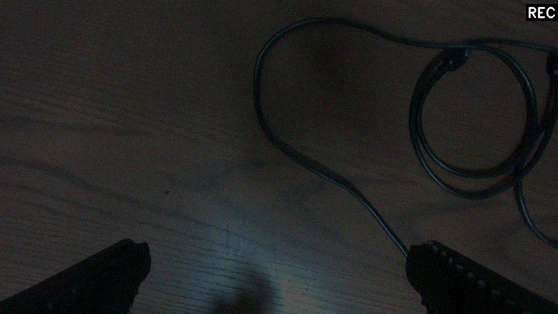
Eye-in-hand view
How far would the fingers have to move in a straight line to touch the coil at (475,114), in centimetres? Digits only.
29.1

